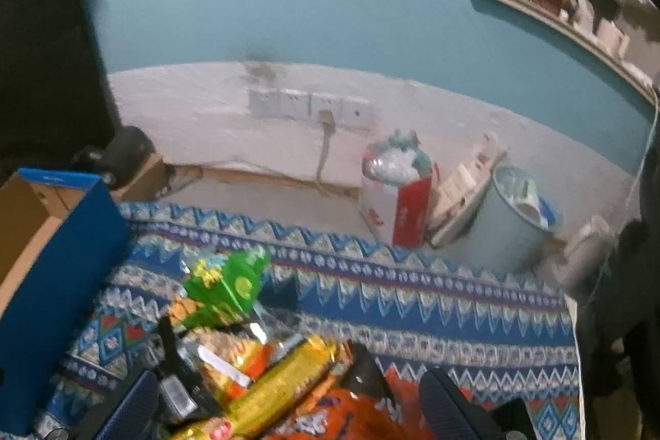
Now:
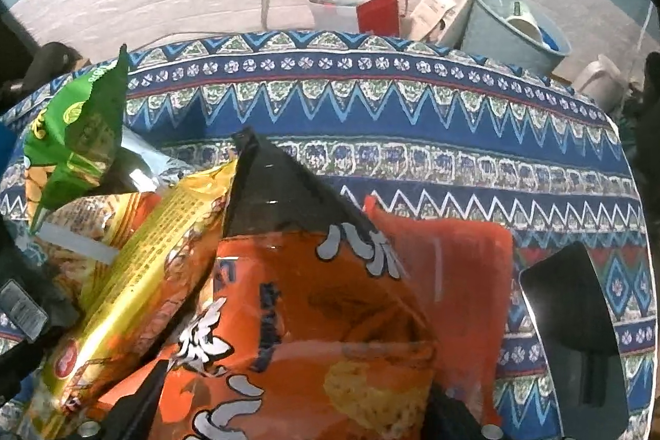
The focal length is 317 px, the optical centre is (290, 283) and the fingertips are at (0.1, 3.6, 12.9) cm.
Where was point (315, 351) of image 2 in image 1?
out of view
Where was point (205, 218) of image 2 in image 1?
[316, 374]
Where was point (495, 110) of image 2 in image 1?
[479, 312]
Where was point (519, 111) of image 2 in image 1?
[495, 311]
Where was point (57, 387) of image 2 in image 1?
out of view
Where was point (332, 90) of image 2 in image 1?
[380, 294]
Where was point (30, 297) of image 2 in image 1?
[186, 390]
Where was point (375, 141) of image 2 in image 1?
[399, 332]
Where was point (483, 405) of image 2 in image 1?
out of view
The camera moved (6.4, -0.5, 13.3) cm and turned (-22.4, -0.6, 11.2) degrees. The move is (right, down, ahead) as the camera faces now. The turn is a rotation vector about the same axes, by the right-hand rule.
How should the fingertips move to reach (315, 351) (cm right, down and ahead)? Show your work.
Match in image 1: out of view, so can't triangulate
Depth ≈ 8.1 cm
Right of the camera = (x - centre x) × depth / focal length = (315 - 290) × 8.1 / 317 = 0.6 cm
Down from the camera = (y - centre y) × depth / focal length = (351 - 283) × 8.1 / 317 = 1.7 cm
From the fingertips = (right, down, depth) - fingertips = (0.6, 1.7, 8.1) - (0.1, 3.6, 12.9) = (0.5, -1.9, -4.8) cm
Would closing now pinch that exact spot? no
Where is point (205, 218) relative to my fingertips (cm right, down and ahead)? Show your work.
Match in image 1: (316, 374)
Lens distortion: small
With the camera's turn undone = (316, 374) rotated by (22.4, 0.6, -11.2) degrees = (323, 241)
Parallax in x = 323 - 205 = 118 px
Pixels from centre = 323 - 290 = 33 px
Depth = (focal length × move right - pixels from centre × move ahead) / parallax = (317 × 6.4 - 33 × 13.3) / 118 = (2028.8 - 438.9) / 118 = 1589.9 / 118 = 13.5 cm
Right of the camera ≈ -3.8 cm
Down from the camera ≈ -2.9 cm
From the fingertips = (right, down, depth) - fingertips = (-3.8, -2.9, 13.5) - (0.1, 3.6, 12.9) = (-3.9, -6.5, 0.6) cm
Would closing now pinch that exact spot? no
